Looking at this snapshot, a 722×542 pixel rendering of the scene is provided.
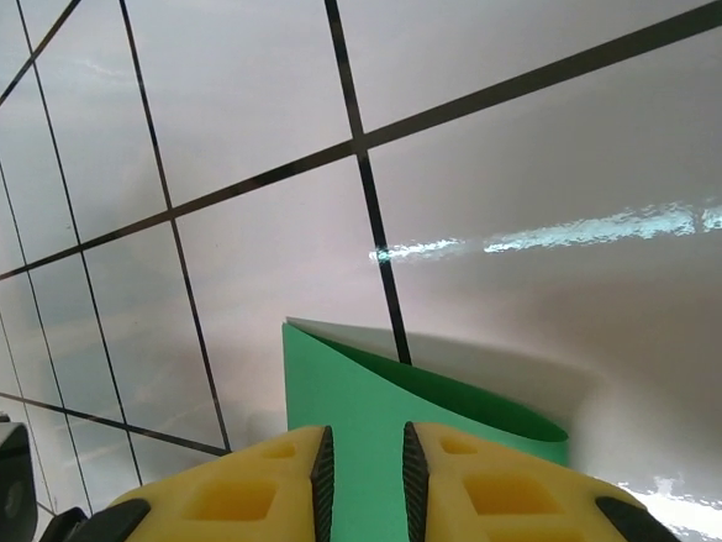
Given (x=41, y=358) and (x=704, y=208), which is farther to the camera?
(x=41, y=358)

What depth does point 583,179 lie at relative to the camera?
0.306 ft

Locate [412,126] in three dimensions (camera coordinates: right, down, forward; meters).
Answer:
(0.012, -0.034, 0.114)

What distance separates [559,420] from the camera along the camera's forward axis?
106 mm

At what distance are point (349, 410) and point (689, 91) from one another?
0.372 feet

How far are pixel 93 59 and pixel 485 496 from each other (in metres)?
0.228

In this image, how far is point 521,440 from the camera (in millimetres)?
112

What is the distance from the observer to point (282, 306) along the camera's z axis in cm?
15.8

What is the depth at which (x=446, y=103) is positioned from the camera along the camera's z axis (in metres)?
0.108

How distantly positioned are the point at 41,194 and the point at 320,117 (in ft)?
0.742

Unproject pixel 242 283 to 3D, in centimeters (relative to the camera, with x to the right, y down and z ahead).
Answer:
(-4.1, 0.4, 17.0)

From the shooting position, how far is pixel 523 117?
9.8 cm

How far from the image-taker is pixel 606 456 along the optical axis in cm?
10.1

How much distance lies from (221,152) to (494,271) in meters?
0.102

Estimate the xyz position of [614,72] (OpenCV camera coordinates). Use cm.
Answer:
(4.5, -3.5, 8.6)

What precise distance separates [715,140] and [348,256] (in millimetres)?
85

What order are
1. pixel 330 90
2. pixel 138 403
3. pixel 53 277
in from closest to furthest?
pixel 330 90 → pixel 138 403 → pixel 53 277

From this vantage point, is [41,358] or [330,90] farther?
[41,358]

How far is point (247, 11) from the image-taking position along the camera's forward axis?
0.465 ft

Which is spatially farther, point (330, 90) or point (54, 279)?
point (54, 279)

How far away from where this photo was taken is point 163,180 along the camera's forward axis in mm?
190

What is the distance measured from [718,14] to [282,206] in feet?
0.362

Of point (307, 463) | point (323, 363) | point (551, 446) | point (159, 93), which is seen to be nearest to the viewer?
point (307, 463)
